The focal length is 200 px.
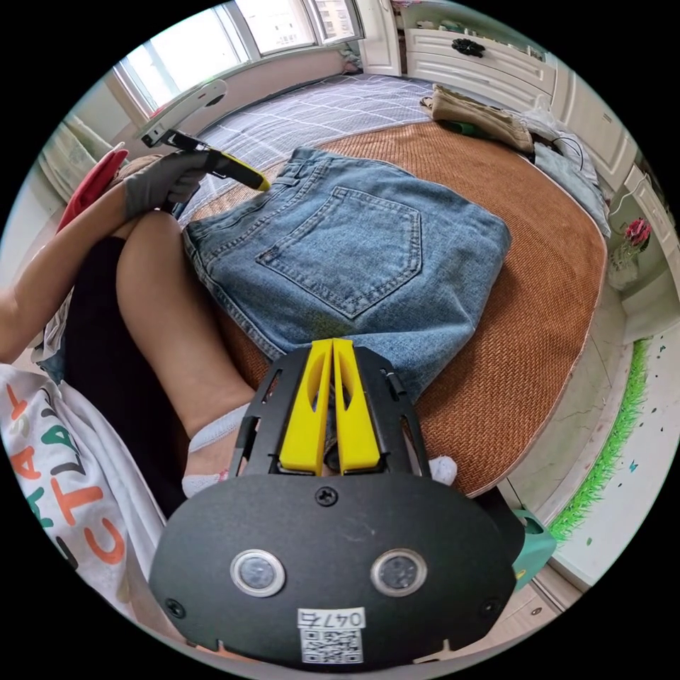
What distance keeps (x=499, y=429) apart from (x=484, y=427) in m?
0.02

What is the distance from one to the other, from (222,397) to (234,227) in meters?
0.21

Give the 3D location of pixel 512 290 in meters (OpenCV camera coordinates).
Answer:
(0.200, -0.066, 0.177)

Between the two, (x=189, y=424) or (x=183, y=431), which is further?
(x=183, y=431)

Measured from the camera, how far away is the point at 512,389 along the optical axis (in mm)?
153

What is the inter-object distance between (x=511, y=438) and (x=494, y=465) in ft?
0.10

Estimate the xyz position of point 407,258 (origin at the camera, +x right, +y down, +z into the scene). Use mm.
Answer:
(61, -83, 169)

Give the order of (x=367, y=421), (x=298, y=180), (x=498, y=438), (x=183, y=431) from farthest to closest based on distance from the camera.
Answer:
(x=298, y=180), (x=183, y=431), (x=498, y=438), (x=367, y=421)

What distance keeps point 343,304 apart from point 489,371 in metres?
0.15

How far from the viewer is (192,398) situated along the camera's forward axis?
151 millimetres

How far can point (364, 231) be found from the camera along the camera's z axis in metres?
0.19

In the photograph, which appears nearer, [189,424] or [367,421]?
[367,421]

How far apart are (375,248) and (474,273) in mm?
99

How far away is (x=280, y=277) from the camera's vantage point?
7.35 inches

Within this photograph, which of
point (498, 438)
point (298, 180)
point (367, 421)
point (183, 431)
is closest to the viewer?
point (367, 421)

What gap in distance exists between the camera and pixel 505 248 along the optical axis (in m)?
0.15

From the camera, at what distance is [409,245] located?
17.1 cm

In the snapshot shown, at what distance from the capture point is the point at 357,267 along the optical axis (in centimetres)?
18.1

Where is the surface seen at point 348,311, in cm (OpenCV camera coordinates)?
(0.6, -3.2, 17.4)

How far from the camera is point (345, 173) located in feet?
0.67

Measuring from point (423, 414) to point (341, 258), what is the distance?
6.54 inches

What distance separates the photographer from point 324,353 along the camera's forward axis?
0.11 m

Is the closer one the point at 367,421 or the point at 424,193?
the point at 367,421
